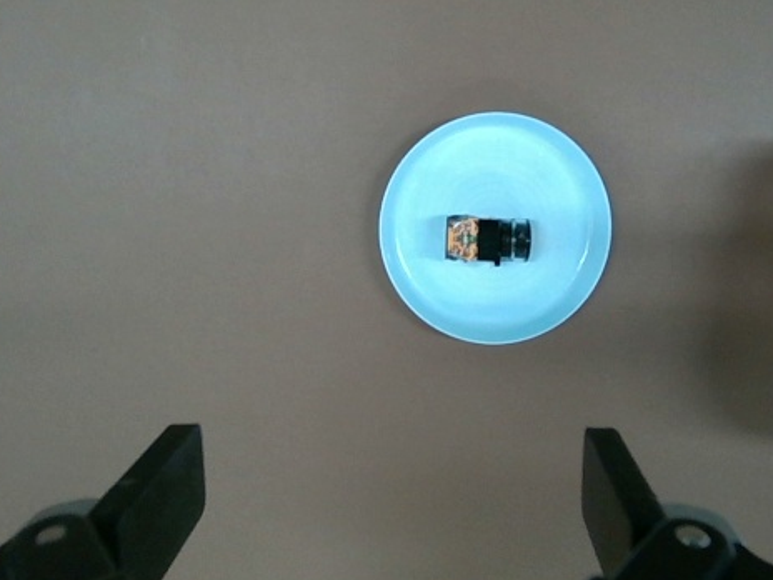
For the next grasp on the blue plate at (503, 165), shift left or shift right? Answer: right
I need the approach-axis distance from the fingertips to the blue plate at (503, 165). Give it in cm. A rough figure will do. Digits only. Answer: 37
My camera shows the blue plate at (503, 165); should I move up or down in this frame to point straight at it? Answer: up
